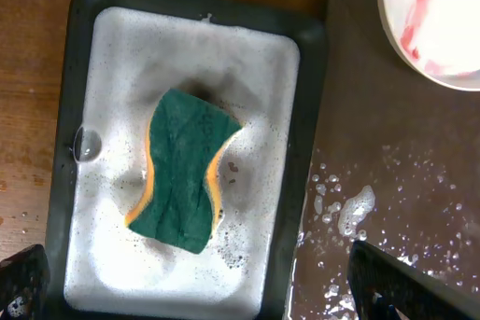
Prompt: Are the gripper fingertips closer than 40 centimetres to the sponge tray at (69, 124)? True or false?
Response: true

